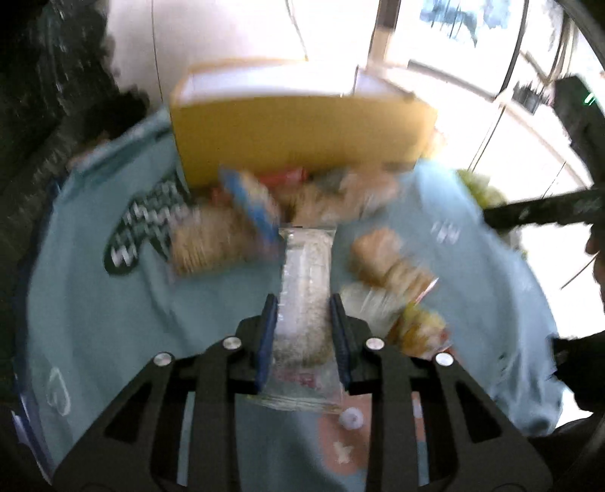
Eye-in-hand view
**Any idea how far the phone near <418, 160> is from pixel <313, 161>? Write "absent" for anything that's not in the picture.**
absent

**Locate a bread pack and estimate the distance from the camera (cm). Write "absent" for anything that's not in the picture.**
<389, 261>, 19.2 cm

**Where in the image can you see a cracker pack? Write "absent" for anything that's not in the picture.**
<211, 242>

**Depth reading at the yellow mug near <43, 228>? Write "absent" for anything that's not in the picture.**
absent

